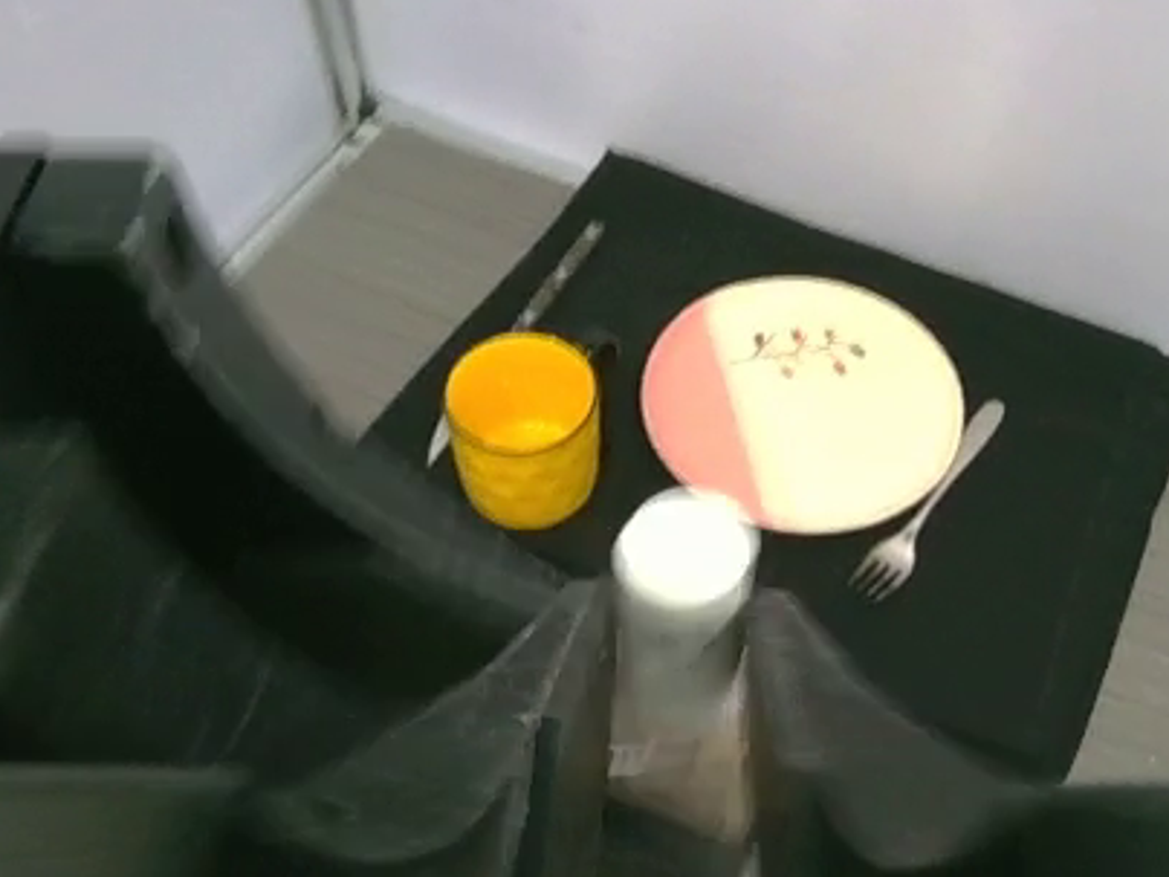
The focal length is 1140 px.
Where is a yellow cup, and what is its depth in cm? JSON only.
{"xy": [522, 395], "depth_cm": 68.7}
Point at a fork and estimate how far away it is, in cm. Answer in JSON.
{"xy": [889, 562], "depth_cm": 67.5}
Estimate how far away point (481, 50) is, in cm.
85.9
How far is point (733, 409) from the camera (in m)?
0.734
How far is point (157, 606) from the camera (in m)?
0.100
